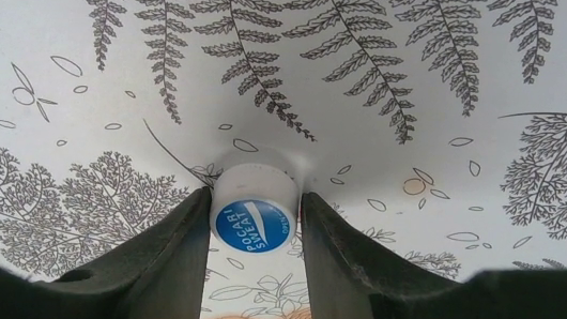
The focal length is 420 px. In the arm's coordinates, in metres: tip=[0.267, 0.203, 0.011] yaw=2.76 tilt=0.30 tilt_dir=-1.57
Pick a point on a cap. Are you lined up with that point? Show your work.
Cap: at (254, 209)
Going straight down, the gripper lands at: (253, 199)
Gap right in the picture: about 0.002 m
Gap up in the picture: about 0.008 m (measured parallel to the ground, though from here the point appears below the landing spot)
Picture right, in the arm's axes = (cos(yaw), sin(yaw)) = (cos(2.76), sin(2.76)) = (-0.928, 0.372)
Picture up, in the arm's axes = (-sin(yaw), cos(yaw)) = (-0.372, -0.928)
Move = gap right * picture right + gap up * picture up = 0.002 * (-0.928, 0.372) + 0.008 * (-0.372, -0.928) = (-0.005, -0.007) m
Goal = tip + move = (0.267, 0.203) + (-0.005, -0.007) = (0.262, 0.196) m
Length of the move = sqrt((-0.005)^2 + (-0.007)^2) = 0.009 m
Lined up (within 0.02 m)? 0.009 < 0.02, so yes
